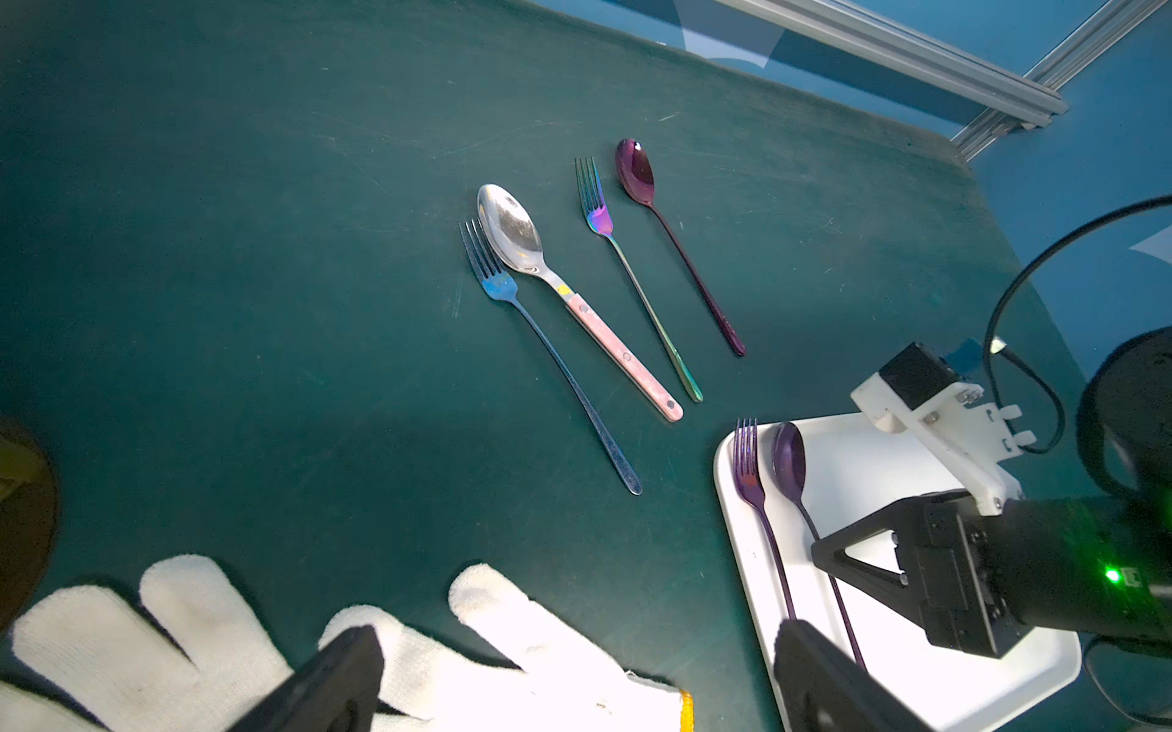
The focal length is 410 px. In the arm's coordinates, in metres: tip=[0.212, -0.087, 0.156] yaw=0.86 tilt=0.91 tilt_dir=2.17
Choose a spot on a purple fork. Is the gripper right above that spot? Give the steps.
Purple fork: pixel (746, 479)
Where the gripper would land: (494, 596)
Offset right in the image ≈ 0.172 m
Offset up in the image ≈ 0.068 m
Image right, in the arm's axes = (cos(yaw), sin(yaw)) = (cos(0.86), sin(0.86)) = (0.652, 0.758)
Image up, in the arm's axes = (-sin(yaw), cos(yaw)) = (-0.758, 0.652)
Move = offset right * image right + offset up * image up = 0.172 * (0.652, 0.758) + 0.068 * (-0.758, 0.652) = (0.061, 0.175) m
Target = tip + move = (0.212, -0.087) + (0.061, 0.175) = (0.273, 0.088) m
Length of the move = sqrt(0.061^2 + 0.175^2) = 0.185 m
Lined up (within 0.02 m)? 0.185 >= 0.02, so no
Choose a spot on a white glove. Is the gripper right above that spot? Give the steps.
White glove: pixel (571, 692)
Where the gripper would land: (494, 596)
Offset right in the image ≈ 0.043 m
Offset up in the image ≈ -0.044 m
Image right, in the arm's axes = (cos(yaw), sin(yaw)) = (cos(0.86), sin(0.86)) = (0.652, 0.758)
Image up, in the arm's axes = (-sin(yaw), cos(yaw)) = (-0.758, 0.652)
Move = offset right * image right + offset up * image up = 0.043 * (0.652, 0.758) + (-0.044) * (-0.758, 0.652) = (0.061, 0.004) m
Target = tip + move = (0.212, -0.087) + (0.061, 0.004) = (0.273, -0.083) m
Length of the move = sqrt(0.061^2 + 0.004^2) = 0.061 m
Lined up (within 0.02 m)? 0.061 >= 0.02, so no
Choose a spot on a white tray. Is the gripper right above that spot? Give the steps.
White tray: pixel (966, 692)
Where the gripper would land: (494, 596)
Offset right in the image ≈ 0.346 m
Offset up in the image ≈ -0.065 m
Image right, in the arm's axes = (cos(yaw), sin(yaw)) = (cos(0.86), sin(0.86)) = (0.652, 0.758)
Image up, in the arm's axes = (-sin(yaw), cos(yaw)) = (-0.758, 0.652)
Move = offset right * image right + offset up * image up = 0.346 * (0.652, 0.758) + (-0.065) * (-0.758, 0.652) = (0.275, 0.220) m
Target = tip + move = (0.212, -0.087) + (0.275, 0.220) = (0.487, 0.133) m
Length of the move = sqrt(0.275^2 + 0.220^2) = 0.352 m
Lined up (within 0.02 m)? 0.352 >= 0.02, so no
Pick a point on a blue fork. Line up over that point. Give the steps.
Blue fork: pixel (498, 283)
Where the gripper would land: (494, 596)
Offset right in the image ≈ -0.012 m
Offset up in the image ≈ 0.187 m
Image right, in the arm's axes = (cos(yaw), sin(yaw)) = (cos(0.86), sin(0.86)) = (0.652, 0.758)
Image up, in the arm's axes = (-sin(yaw), cos(yaw)) = (-0.758, 0.652)
Move = offset right * image right + offset up * image up = -0.012 * (0.652, 0.758) + 0.187 * (-0.758, 0.652) = (-0.150, 0.113) m
Target = tip + move = (0.212, -0.087) + (-0.150, 0.113) = (0.062, 0.026) m
Length of the move = sqrt((-0.150)^2 + 0.113^2) = 0.188 m
Lined up before moving (within 0.02 m)? 0.188 >= 0.02, so no
